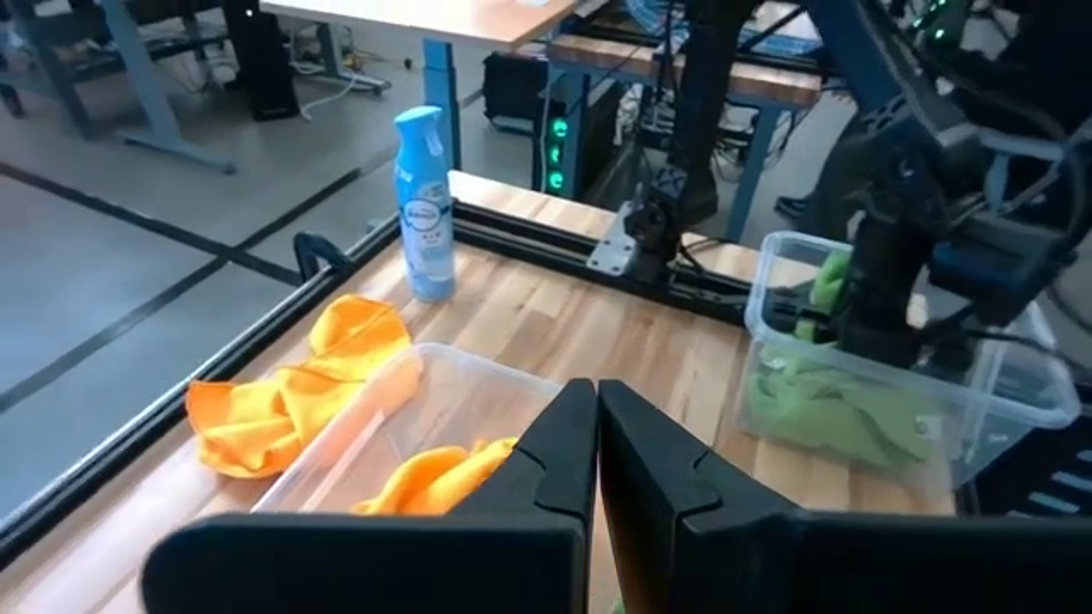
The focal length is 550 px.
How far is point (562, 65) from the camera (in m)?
1.761
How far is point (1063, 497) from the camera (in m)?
0.658
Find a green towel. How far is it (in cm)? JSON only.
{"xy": [821, 408], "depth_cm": 52.7}
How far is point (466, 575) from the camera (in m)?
0.035
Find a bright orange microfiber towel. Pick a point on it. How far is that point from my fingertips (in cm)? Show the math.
Where the fingertips would meet: pixel (601, 408), depth ≈ 11.0 cm
Bright orange microfiber towel: pixel (260, 418), depth ≈ 51.7 cm
Forward = object depth − fingertip depth = 51.7 − 11.0 = 40.7 cm
Right of the fingertips ≈ -28.3 cm
Down from the fingertips ≈ 8.2 cm
Straight-line distance = √(forward² + right² + down²) = √(40.7² + (-28.3)² + 8.2²) = 50.2 cm
